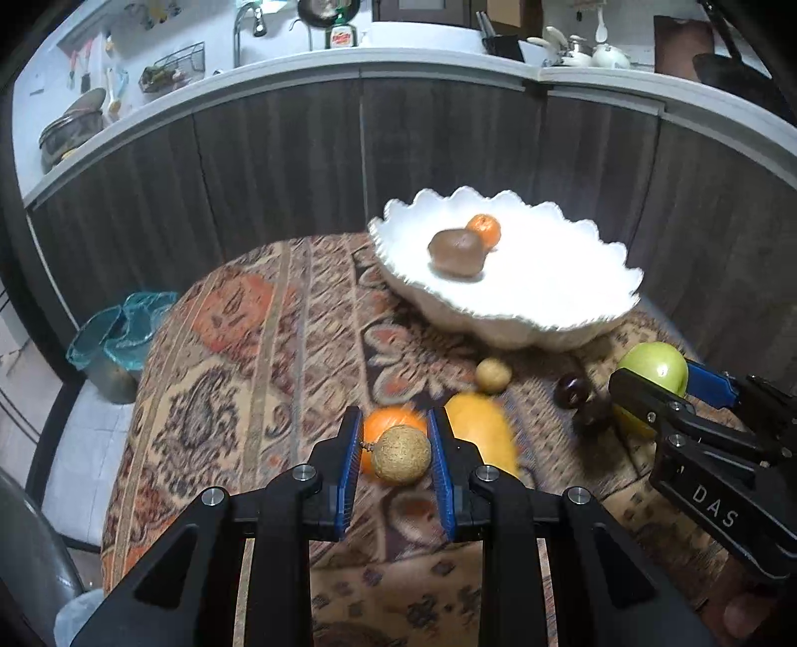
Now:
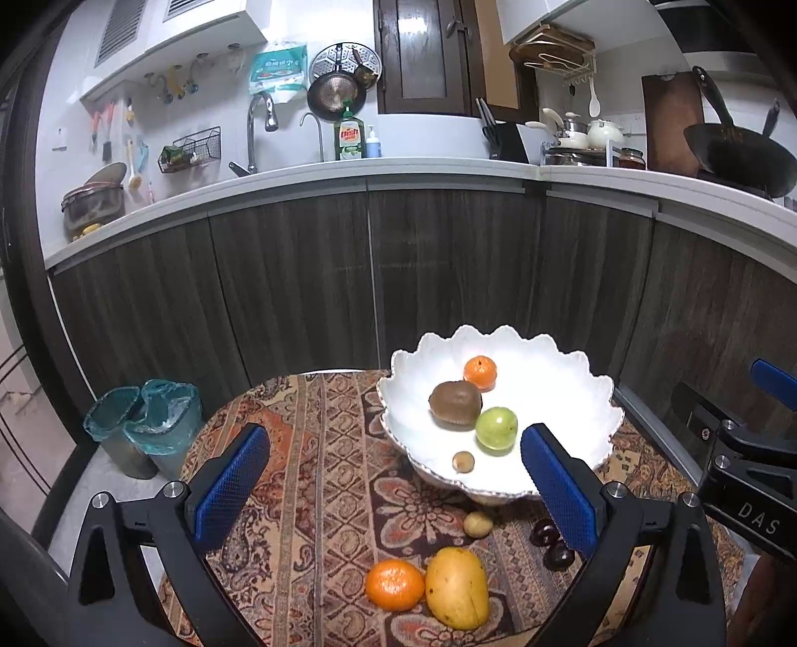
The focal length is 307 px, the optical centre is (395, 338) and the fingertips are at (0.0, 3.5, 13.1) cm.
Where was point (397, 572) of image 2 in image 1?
[399, 420]
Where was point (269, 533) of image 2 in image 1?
[239, 394]
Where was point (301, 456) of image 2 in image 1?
[281, 310]
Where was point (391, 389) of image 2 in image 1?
[386, 234]
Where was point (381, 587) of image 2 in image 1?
[381, 439]
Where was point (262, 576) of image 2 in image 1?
[226, 448]
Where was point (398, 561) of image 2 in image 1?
[398, 411]
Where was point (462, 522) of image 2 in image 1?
[472, 373]
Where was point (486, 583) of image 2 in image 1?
[511, 441]
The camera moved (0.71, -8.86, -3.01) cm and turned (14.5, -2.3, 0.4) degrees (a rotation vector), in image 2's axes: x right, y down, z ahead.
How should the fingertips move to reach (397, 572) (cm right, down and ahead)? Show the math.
Same point in image 1: (399, 420)
Lens distortion: too large to triangulate
Depth ≈ 18.1 cm
Right of the camera ≈ 0.2 cm
Down from the camera ≈ 17.5 cm
From the fingertips = (right, down, depth) - fingertips = (0.2, 17.5, 18.1) - (0.0, 3.5, 13.1) = (0.2, 14.0, 5.0) cm
Between the fingers? no
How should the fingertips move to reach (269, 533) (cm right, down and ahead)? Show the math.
Same point in image 1: (239, 394)
Lens distortion: too large to triangulate
Depth ≈ 23.2 cm
Right of the camera ≈ -12.0 cm
Down from the camera ≈ 18.7 cm
From the fingertips = (right, down, depth) - fingertips = (-12.0, 18.7, 23.2) - (0.0, 3.5, 13.1) = (-12.0, 15.2, 10.1) cm
Between the fingers? no
